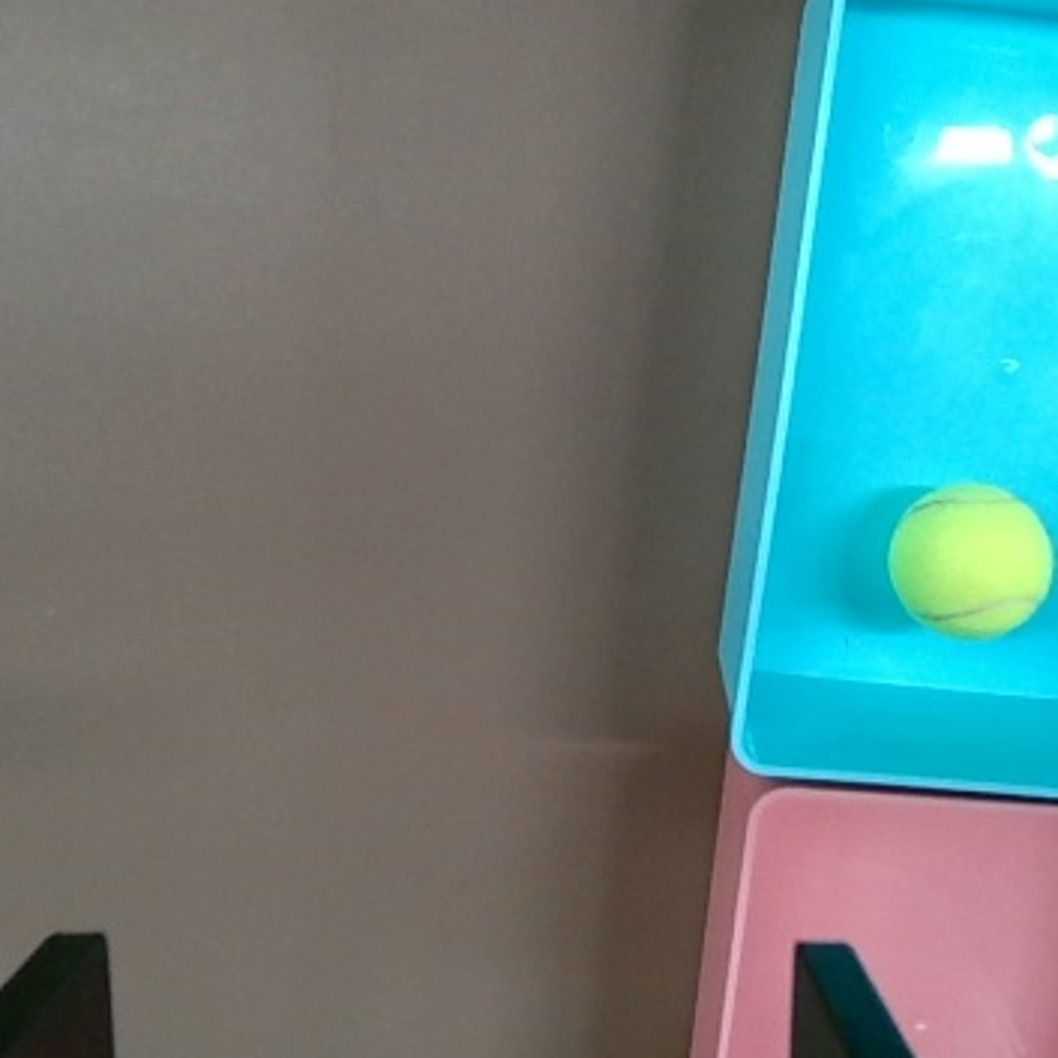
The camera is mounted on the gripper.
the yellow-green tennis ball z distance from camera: 47 cm.
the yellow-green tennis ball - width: 7 cm.
